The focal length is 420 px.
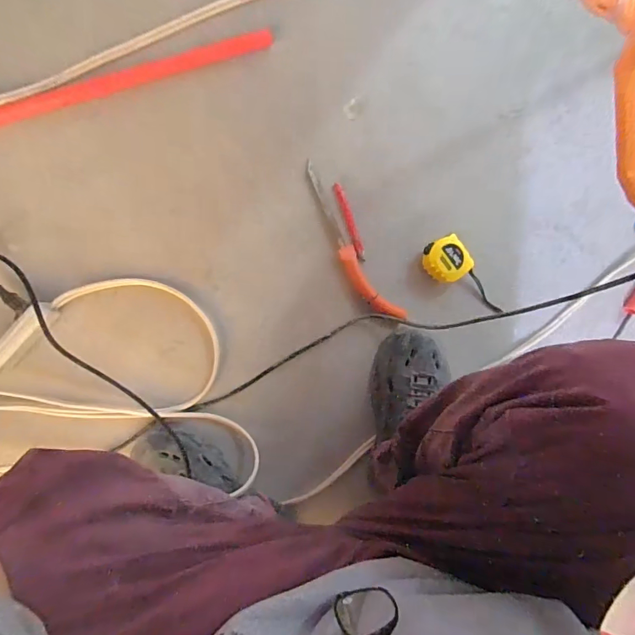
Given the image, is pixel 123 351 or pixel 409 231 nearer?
pixel 123 351

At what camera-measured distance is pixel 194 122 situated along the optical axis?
0.611 meters

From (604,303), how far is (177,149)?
2.377ft

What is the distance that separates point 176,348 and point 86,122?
0.322 meters

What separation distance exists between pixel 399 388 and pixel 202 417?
11.46 inches

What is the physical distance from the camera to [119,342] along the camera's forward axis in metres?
0.599

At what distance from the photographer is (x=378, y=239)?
2.164 feet

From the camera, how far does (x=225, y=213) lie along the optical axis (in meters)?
0.628

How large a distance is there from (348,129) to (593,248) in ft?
1.480

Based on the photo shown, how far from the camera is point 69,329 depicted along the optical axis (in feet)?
1.911

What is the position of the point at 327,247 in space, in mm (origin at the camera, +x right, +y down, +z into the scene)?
(15, -102, 631)

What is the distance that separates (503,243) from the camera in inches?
28.06

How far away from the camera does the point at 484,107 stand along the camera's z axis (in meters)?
0.678

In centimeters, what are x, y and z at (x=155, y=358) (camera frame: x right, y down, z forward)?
(-23.5, 6.1, 60.8)

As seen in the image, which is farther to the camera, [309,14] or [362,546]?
[309,14]

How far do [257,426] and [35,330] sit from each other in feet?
1.088

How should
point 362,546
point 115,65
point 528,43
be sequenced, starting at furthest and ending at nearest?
point 528,43, point 115,65, point 362,546

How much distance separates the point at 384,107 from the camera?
0.644 metres

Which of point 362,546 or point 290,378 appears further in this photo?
point 290,378

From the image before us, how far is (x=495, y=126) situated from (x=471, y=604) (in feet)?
2.190

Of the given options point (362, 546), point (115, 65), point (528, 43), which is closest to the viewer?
point (362, 546)

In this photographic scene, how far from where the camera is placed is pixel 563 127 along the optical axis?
699 mm

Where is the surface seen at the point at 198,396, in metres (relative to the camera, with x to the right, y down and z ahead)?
(-0.174, 0.117, 0.608)
